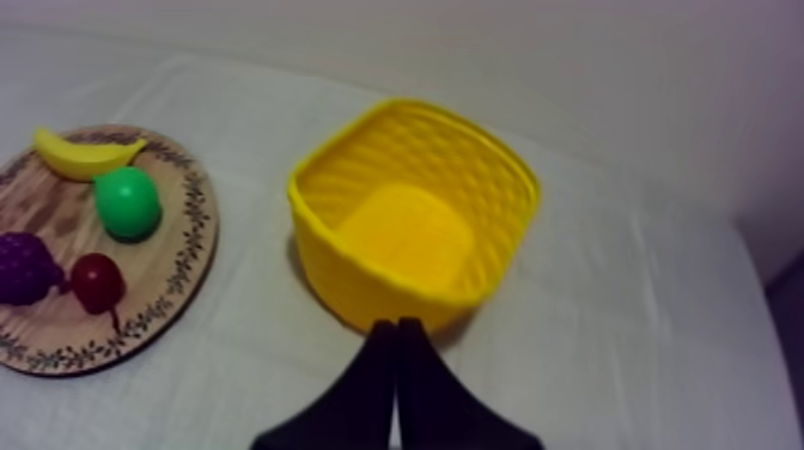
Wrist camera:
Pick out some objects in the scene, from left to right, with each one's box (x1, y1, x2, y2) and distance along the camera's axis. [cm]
round wooden board: [0, 126, 219, 376]; 29.5 cm
purple toy grapes: [0, 232, 67, 305]; 28.9 cm
yellow toy banana: [34, 128, 147, 182]; 38.0 cm
red toy cherry: [71, 253, 126, 315]; 30.8 cm
green toy fruit: [93, 166, 162, 239]; 35.0 cm
yellow plastic basket: [288, 99, 540, 333]; 50.1 cm

